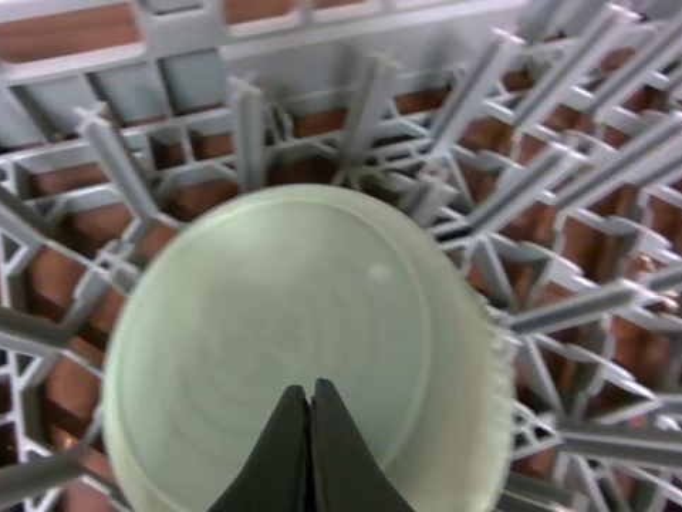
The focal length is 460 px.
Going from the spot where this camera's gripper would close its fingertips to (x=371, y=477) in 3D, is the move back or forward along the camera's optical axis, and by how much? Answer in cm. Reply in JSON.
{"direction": "back", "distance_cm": 3.5}

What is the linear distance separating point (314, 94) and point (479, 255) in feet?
0.393

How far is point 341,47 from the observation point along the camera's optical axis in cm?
22.2

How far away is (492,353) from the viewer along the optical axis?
123 millimetres

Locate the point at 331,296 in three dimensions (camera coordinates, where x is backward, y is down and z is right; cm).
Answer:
(-12.1, 1.1, -0.3)

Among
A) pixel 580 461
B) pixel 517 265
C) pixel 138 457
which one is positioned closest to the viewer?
pixel 138 457

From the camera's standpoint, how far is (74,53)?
18.1 cm

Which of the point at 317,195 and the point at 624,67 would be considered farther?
the point at 624,67

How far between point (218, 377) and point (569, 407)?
0.179 m

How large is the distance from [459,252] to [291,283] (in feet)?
0.450

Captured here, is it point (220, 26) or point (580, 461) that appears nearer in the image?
point (220, 26)

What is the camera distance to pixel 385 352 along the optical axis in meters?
0.117

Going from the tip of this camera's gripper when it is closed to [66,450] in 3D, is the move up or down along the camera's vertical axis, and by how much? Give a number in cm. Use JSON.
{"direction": "down", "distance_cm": 4.6}

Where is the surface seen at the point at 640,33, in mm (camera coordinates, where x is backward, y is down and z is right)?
(-288, -133, 177)

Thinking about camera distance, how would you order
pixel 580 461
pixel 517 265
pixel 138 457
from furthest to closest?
1. pixel 517 265
2. pixel 580 461
3. pixel 138 457

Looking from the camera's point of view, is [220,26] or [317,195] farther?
[220,26]

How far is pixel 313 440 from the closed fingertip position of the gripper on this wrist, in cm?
2.6

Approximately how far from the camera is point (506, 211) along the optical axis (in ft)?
0.707

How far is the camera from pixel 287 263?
12.4 cm

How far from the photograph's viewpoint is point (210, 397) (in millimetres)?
114

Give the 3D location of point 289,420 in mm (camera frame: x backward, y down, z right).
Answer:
(-75, 27, -9)

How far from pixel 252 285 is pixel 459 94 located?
0.500 feet

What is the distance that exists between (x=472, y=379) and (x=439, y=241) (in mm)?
132

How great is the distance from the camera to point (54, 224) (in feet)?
0.685

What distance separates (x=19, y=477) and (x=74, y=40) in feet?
0.529

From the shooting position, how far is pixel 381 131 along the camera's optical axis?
0.255 meters

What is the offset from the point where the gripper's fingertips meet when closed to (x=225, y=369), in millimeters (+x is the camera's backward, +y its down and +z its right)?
(-22, -5, -21)
